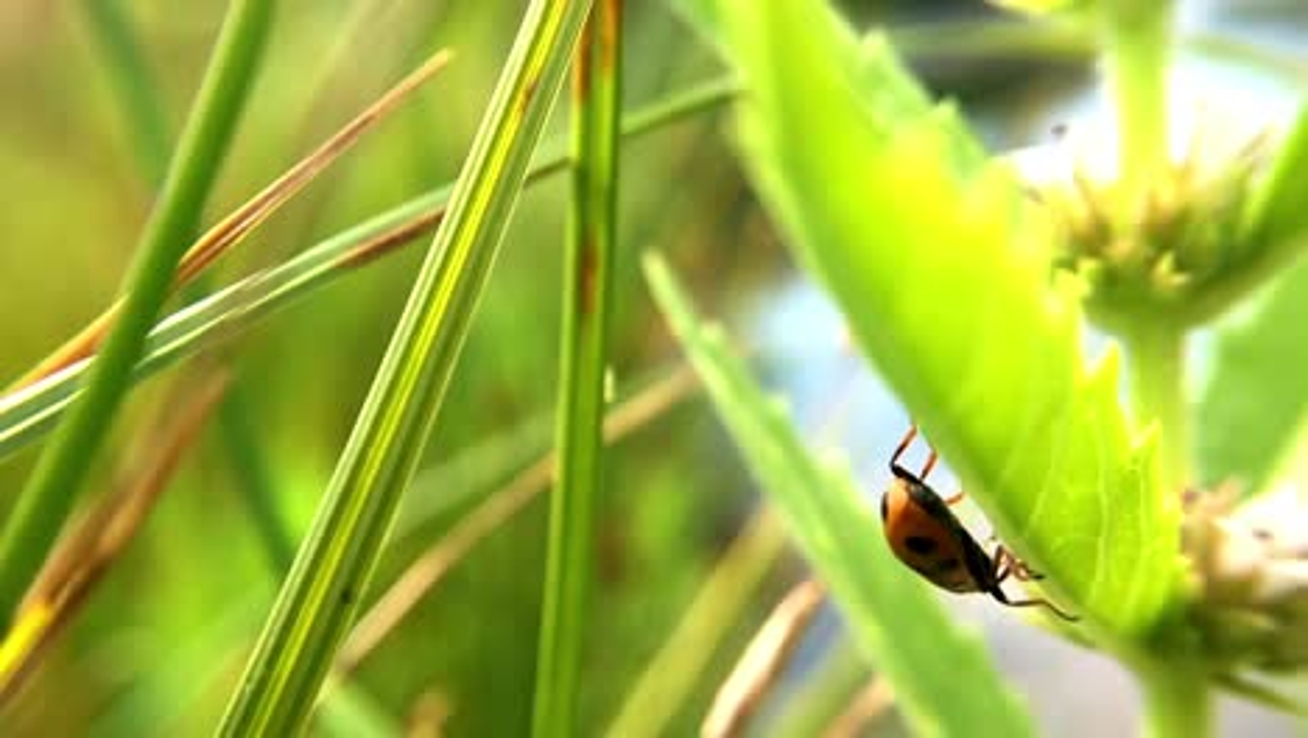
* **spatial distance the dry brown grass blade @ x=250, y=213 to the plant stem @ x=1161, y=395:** 4.1 cm
